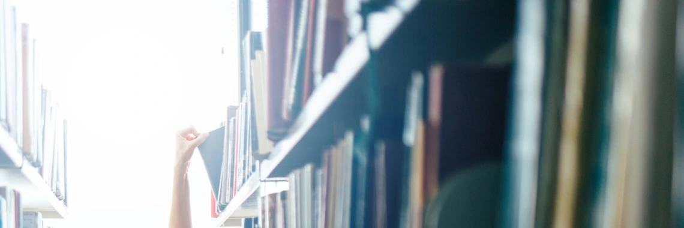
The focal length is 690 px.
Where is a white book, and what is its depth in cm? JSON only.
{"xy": [19, 77], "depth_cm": 116.7}
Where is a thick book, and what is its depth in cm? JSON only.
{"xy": [28, 96], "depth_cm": 121.4}
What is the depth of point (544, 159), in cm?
49.2
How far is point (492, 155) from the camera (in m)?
0.571
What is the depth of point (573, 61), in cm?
48.7
